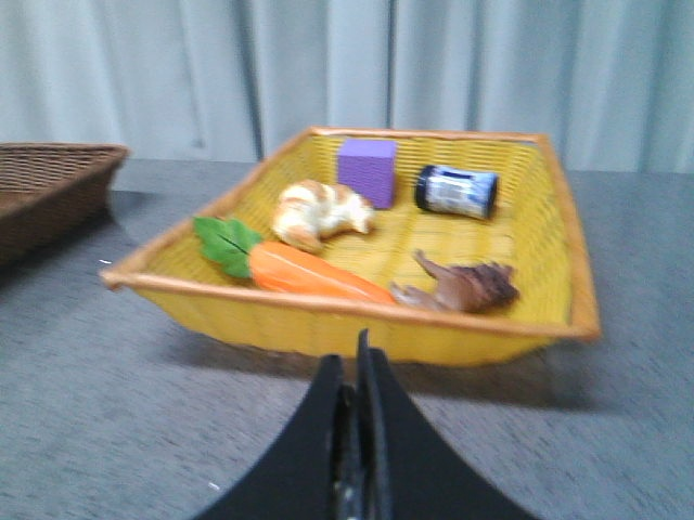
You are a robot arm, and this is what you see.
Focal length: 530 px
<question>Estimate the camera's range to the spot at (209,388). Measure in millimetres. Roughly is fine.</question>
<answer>~344 mm.</answer>
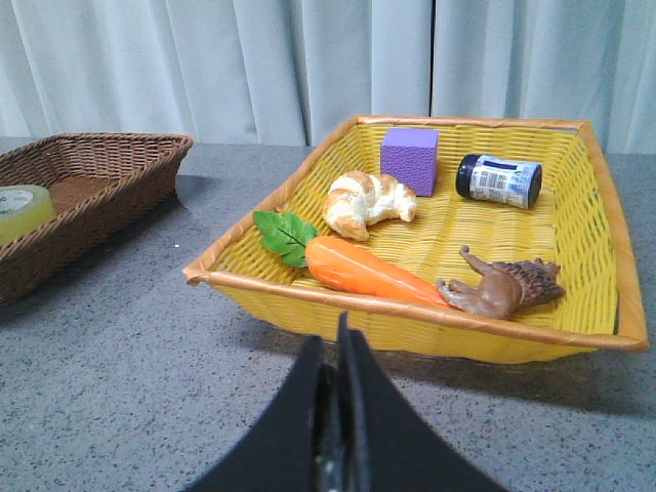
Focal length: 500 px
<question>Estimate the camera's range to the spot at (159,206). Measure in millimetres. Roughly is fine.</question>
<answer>~638 mm.</answer>
